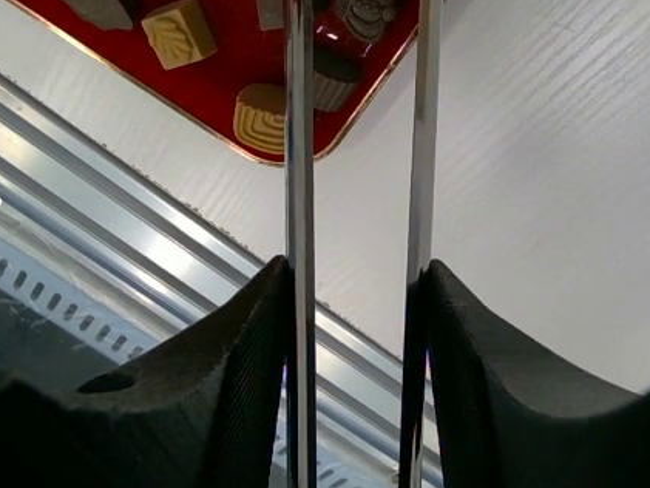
As the camera sees it, are both 'the gripper isn't right of the tan block @ 178,33' and 'the tan block @ 178,33 isn't left of the gripper' true? -> No
Trimming one side off the image so that the tan block @ 178,33 is cut out, which side goes, the right or left? -> Left
